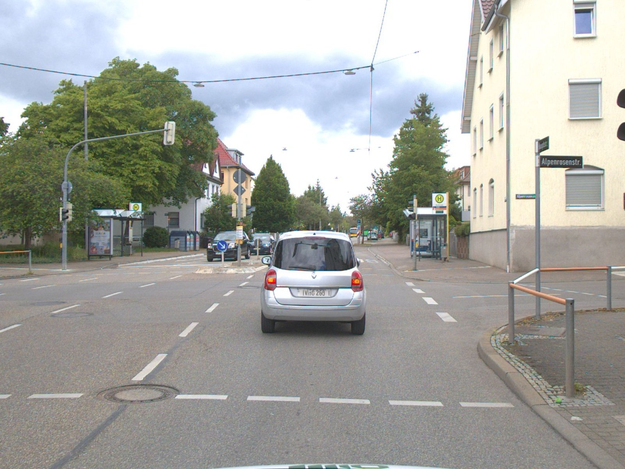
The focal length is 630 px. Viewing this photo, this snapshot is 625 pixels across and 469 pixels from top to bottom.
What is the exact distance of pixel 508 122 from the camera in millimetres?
24165

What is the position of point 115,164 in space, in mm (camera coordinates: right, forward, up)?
(-13996, 44522, 4699)

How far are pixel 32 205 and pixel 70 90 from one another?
19.8 meters

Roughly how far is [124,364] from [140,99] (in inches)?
1767

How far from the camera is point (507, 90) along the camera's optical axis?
81.4 feet

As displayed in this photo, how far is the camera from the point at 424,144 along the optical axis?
67859 millimetres

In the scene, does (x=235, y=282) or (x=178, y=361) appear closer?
(x=178, y=361)

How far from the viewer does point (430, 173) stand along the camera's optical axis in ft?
226

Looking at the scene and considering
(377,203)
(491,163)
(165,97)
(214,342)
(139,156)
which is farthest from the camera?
(377,203)

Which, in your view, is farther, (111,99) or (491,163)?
(111,99)

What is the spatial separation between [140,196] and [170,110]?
25.1 ft

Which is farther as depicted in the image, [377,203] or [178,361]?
[377,203]

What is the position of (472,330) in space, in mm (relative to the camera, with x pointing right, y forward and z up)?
(2707, 10723, -1550)

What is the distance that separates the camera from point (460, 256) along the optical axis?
37397mm

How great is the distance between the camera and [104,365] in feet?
24.4

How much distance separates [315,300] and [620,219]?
710 inches

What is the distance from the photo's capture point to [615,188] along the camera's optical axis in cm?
2329

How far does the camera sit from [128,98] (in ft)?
153

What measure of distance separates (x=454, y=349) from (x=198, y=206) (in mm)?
55503

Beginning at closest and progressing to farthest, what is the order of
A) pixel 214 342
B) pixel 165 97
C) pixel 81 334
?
pixel 214 342 → pixel 81 334 → pixel 165 97

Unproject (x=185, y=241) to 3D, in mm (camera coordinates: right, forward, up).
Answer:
(-10571, 52435, -554)

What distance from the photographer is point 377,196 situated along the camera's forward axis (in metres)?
71.2

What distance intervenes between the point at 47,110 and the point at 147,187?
8.76m
